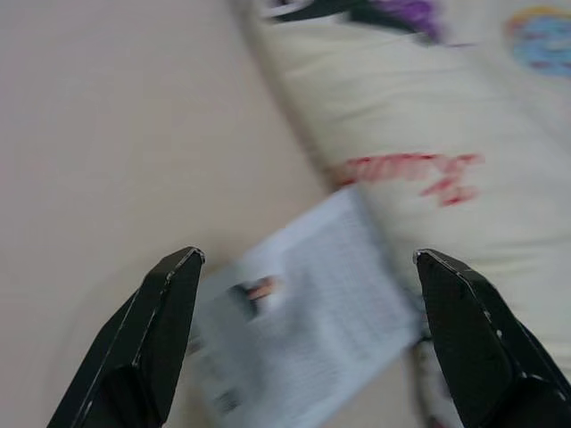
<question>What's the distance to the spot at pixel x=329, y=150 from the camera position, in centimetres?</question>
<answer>Approx. 36.9 centimetres</answer>
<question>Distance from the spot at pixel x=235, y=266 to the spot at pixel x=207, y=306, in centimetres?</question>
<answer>Approx. 4.1 centimetres</answer>
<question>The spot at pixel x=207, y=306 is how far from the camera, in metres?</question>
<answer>Approx. 0.301 metres</answer>
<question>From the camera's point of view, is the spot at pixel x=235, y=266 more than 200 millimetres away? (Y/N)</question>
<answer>Y</answer>
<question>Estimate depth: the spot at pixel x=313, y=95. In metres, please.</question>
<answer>Approx. 0.368 metres</answer>
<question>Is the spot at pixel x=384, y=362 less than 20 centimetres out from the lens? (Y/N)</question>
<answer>N</answer>
